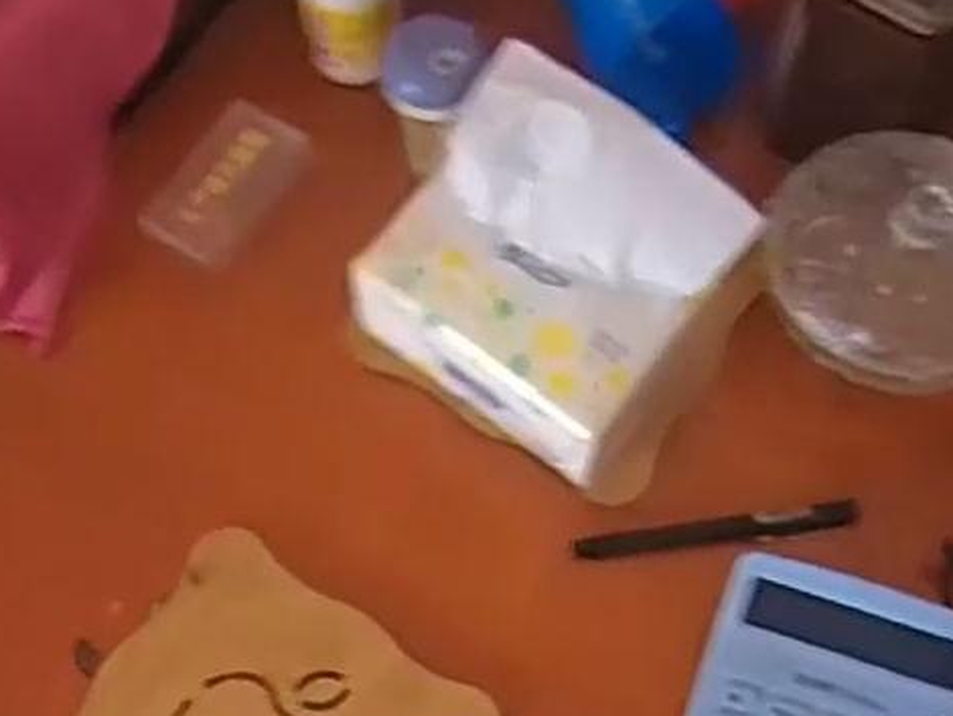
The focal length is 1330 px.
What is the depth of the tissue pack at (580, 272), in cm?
58.2
